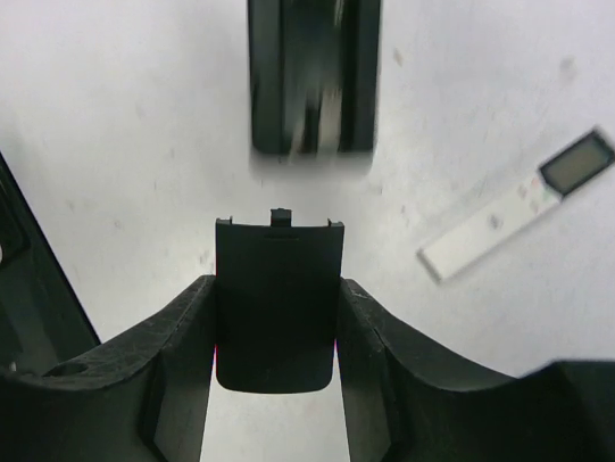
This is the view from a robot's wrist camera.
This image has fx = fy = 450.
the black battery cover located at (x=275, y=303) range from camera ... 0.145 m
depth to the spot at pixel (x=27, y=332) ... 0.384 m
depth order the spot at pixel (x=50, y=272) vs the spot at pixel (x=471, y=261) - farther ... the spot at pixel (x=50, y=272)
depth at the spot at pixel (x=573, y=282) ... 0.333 m
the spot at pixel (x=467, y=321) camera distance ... 0.339 m
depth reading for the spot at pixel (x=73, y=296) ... 0.386 m
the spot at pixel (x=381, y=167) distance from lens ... 0.364 m
